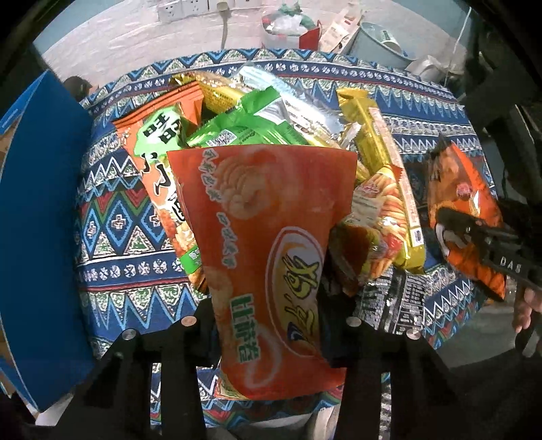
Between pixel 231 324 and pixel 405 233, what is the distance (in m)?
0.12

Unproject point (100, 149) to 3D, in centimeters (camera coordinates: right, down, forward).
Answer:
(-17.5, -8.1, 15.0)

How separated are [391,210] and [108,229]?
0.728ft

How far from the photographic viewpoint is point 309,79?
0.20 metres

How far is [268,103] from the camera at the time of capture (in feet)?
0.42

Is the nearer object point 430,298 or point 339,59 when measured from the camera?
point 430,298

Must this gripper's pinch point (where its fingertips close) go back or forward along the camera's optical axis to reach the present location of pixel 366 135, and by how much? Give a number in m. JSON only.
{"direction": "forward", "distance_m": 0.052}

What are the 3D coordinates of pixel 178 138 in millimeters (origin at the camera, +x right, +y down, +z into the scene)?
(-58, -56, 114)

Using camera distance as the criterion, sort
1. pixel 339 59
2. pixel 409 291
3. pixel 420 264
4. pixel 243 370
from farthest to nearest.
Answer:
pixel 339 59 → pixel 420 264 → pixel 409 291 → pixel 243 370

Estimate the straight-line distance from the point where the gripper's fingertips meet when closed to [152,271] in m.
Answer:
0.10

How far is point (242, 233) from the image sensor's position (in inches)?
3.19

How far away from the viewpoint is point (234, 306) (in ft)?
0.26

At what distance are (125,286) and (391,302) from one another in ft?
0.70

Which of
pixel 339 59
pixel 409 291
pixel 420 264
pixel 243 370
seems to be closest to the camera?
pixel 243 370

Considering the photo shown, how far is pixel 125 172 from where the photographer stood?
0.15 meters

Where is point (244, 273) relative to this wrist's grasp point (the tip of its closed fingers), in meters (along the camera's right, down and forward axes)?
(-0.010, -0.017, -0.049)

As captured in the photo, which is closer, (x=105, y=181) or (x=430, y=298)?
(x=105, y=181)

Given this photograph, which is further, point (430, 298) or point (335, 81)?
point (335, 81)

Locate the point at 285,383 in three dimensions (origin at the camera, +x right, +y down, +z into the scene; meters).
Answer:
(0.008, 0.075, 0.079)

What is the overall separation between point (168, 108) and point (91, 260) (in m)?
0.15

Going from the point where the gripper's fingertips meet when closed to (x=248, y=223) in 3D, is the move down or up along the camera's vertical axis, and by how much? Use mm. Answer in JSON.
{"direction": "up", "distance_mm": 36}

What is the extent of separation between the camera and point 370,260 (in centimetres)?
11.2

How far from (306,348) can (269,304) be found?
0.03m

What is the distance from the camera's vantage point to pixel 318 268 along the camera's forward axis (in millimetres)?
88

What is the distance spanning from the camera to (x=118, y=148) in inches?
5.93

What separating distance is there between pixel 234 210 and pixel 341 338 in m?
0.07

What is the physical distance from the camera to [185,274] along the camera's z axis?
0.505 feet
